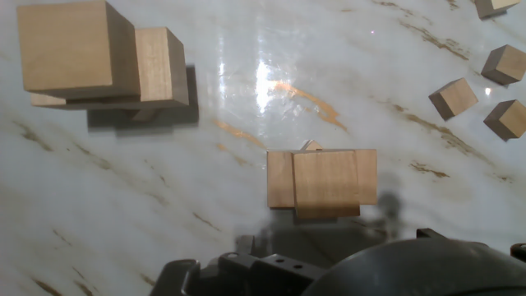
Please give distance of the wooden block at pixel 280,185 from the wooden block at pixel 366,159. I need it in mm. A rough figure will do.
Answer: about 80 millimeters
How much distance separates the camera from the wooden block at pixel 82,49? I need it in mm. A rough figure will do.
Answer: about 253 millimeters
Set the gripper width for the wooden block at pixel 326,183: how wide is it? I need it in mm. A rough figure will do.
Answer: about 48 millimeters
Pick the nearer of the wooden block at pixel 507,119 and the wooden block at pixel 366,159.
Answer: the wooden block at pixel 366,159
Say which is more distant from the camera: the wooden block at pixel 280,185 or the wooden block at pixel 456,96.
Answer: the wooden block at pixel 456,96
